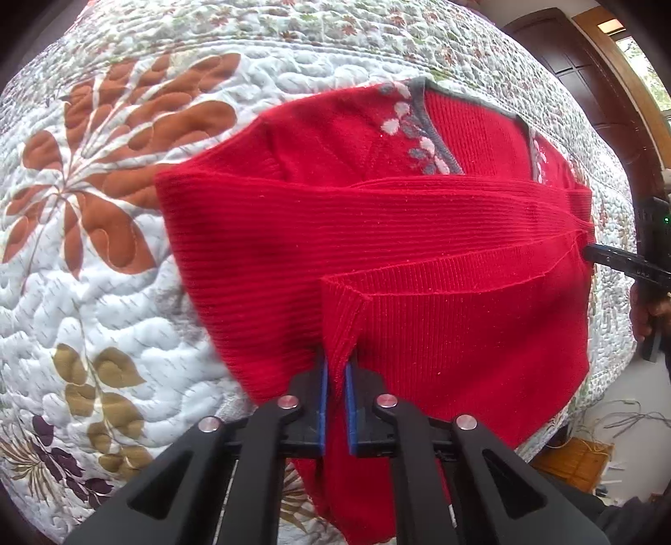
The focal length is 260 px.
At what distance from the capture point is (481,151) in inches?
6.27

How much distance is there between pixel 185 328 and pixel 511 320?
0.653 ft

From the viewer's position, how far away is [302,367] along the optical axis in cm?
11.6

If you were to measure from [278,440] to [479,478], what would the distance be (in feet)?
0.181

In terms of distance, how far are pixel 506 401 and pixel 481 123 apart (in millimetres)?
234

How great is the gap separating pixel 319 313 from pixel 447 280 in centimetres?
7.4

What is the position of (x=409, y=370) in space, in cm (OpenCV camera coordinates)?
(4.0, 4.6, 12.9)

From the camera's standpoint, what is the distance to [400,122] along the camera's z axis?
140 mm

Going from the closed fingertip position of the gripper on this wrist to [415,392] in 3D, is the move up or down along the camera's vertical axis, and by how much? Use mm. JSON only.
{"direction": "down", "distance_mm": 27}

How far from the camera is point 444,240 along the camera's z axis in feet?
0.460

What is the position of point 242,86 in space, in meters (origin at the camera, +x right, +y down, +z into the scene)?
(-0.055, -0.118, 0.111)

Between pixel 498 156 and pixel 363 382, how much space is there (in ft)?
0.688

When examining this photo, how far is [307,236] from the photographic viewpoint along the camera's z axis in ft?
0.378

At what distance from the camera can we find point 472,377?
0.148m

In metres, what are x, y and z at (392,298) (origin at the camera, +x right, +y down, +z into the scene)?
(0.027, 0.006, 0.121)

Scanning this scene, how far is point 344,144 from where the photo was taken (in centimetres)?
13.0

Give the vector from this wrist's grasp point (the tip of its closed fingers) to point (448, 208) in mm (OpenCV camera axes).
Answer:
(69, -81, 11)

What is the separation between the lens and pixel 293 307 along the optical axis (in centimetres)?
11.2

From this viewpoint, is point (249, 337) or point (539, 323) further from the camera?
point (539, 323)

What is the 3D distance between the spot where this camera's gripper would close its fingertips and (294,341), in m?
0.026

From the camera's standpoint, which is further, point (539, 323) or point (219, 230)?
point (539, 323)

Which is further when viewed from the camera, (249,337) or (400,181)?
(400,181)

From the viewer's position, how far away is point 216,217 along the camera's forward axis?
0.091 metres

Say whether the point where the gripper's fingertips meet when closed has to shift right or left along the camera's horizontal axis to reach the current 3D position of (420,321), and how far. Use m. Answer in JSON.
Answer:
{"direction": "right", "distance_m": 0.044}

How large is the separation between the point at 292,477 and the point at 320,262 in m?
0.128
